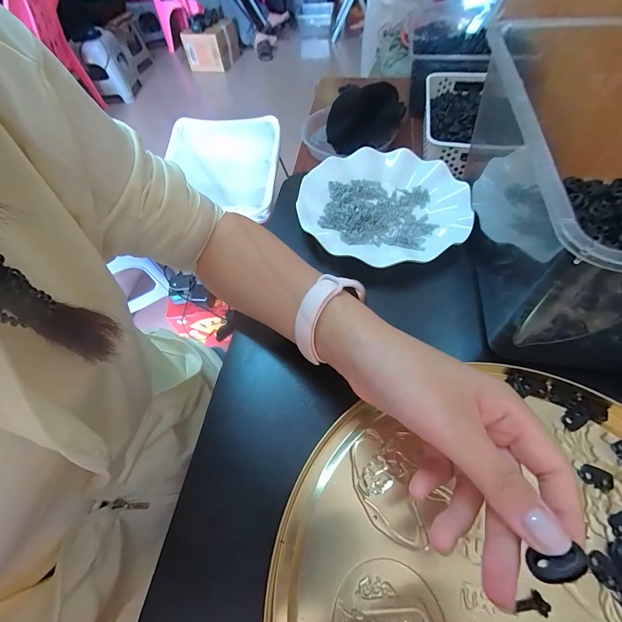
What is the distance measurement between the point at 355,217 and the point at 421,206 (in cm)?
8.4

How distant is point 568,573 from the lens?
0.128 meters

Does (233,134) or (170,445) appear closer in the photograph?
(170,445)

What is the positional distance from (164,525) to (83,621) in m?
0.085

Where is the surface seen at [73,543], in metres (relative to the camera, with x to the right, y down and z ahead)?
(-0.193, 0.189, 0.262)

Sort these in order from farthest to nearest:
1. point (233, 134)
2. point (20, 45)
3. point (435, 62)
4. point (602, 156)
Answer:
point (233, 134) → point (435, 62) → point (602, 156) → point (20, 45)

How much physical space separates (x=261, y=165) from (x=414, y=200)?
0.942 metres

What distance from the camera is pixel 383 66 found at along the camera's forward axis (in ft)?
4.266

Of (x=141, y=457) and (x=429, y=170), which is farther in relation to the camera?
(x=429, y=170)

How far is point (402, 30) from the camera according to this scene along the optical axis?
1.293 m

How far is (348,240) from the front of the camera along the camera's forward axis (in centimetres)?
33.9

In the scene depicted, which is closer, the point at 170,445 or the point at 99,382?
the point at 99,382

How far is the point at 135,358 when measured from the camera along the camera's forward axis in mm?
253

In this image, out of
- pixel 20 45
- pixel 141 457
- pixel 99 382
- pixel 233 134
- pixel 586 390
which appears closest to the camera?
pixel 20 45

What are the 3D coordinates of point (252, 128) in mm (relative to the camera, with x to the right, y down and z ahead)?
(-223, -691, 1219)

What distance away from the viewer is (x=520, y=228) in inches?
12.94

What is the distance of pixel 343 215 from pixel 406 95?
73.2 cm

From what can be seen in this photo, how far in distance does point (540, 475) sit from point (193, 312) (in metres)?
0.954

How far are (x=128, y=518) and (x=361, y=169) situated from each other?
444 millimetres

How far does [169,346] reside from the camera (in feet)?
1.337

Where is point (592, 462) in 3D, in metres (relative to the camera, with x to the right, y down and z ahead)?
(0.194, 0.105, 0.223)

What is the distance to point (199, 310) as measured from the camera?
0.983 m

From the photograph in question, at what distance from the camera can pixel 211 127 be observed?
1.229m
